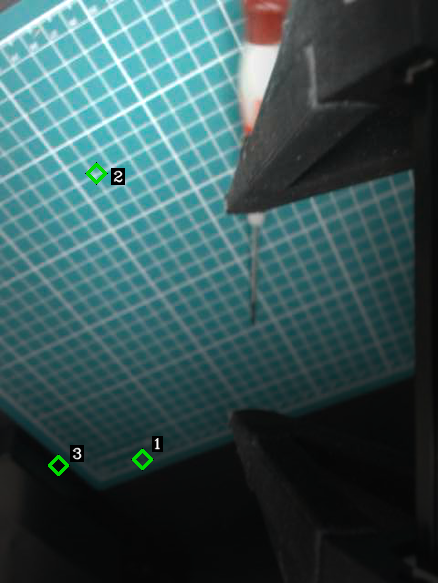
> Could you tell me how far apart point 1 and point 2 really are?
approx. 23.1 centimeters
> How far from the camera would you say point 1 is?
approx. 43.1 centimeters
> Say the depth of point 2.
approx. 28.6 centimeters
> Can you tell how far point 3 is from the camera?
approx. 43.4 centimeters
